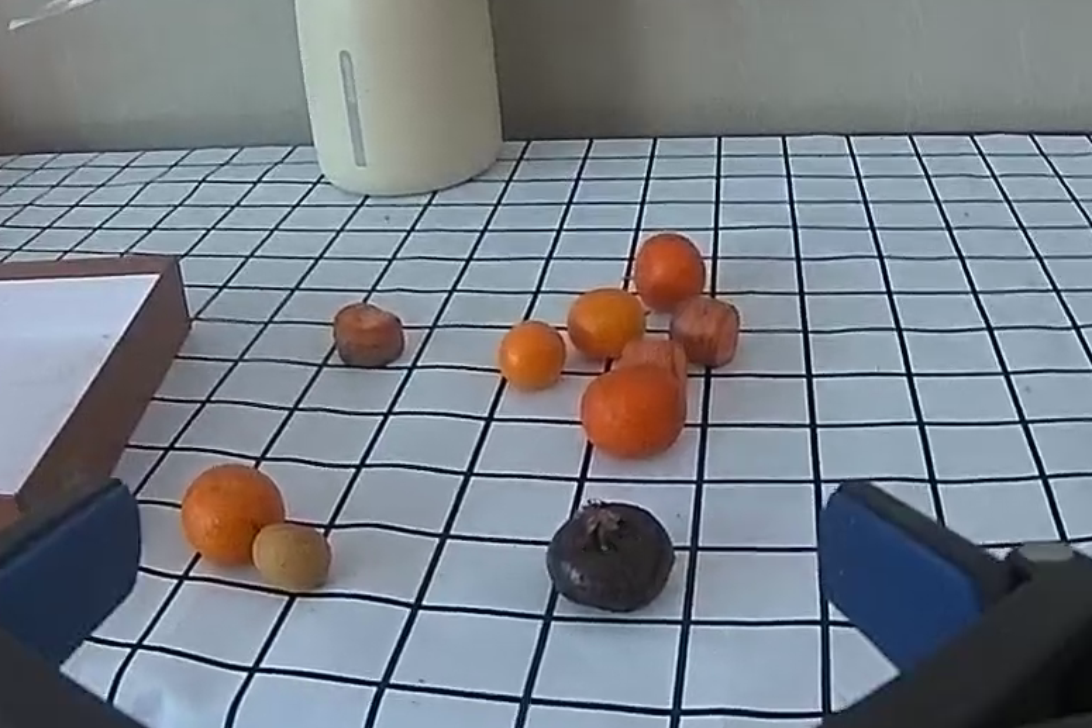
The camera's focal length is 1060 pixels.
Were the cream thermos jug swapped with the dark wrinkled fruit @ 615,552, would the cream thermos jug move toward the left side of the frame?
no

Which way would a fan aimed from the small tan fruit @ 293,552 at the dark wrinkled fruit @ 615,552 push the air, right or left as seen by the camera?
right

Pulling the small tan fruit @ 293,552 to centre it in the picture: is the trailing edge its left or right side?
left

